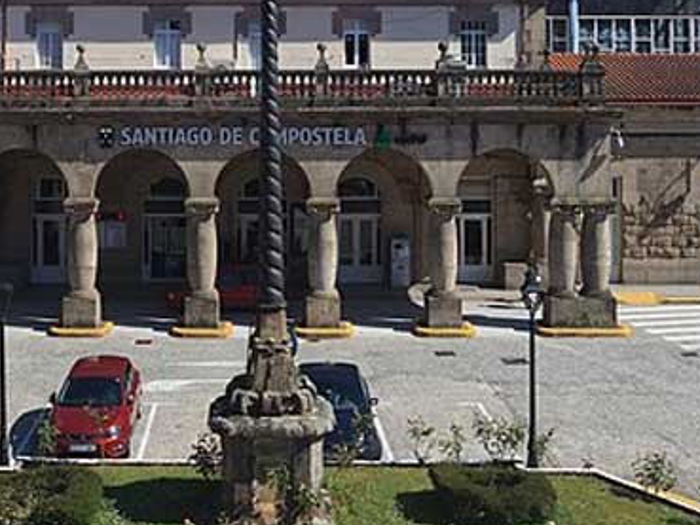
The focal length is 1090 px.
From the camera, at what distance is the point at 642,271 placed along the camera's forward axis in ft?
122

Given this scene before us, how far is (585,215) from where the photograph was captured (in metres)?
29.3

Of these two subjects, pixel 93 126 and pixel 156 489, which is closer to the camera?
pixel 156 489

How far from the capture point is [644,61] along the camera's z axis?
39723 mm

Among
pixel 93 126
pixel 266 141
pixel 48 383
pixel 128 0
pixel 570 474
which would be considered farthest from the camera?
pixel 128 0

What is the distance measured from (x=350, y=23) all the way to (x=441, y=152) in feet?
26.1

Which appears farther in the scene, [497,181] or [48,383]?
[497,181]

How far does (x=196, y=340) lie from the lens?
93.6ft

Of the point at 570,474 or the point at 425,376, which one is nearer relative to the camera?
the point at 570,474

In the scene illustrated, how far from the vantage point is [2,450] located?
16.9 meters

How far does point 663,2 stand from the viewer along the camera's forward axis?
160 feet

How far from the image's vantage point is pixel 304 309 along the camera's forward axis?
31.9m

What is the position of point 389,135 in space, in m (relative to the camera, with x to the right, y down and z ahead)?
(1.07, -3.43, 29.17)

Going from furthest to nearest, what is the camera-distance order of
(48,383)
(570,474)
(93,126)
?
1. (93,126)
2. (48,383)
3. (570,474)

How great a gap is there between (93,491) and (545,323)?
58.8 ft

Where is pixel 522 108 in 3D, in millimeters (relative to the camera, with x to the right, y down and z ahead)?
(4600, -4104, 28892)

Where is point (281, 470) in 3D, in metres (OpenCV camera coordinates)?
(-0.84, 2.53, 13.55)

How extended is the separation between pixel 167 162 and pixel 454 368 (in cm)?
1446

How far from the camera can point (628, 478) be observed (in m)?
17.4

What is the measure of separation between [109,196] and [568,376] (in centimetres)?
1775

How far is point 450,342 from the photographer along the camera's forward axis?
28455mm

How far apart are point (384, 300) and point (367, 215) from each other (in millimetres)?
3848

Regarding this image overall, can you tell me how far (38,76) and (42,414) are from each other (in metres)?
12.1
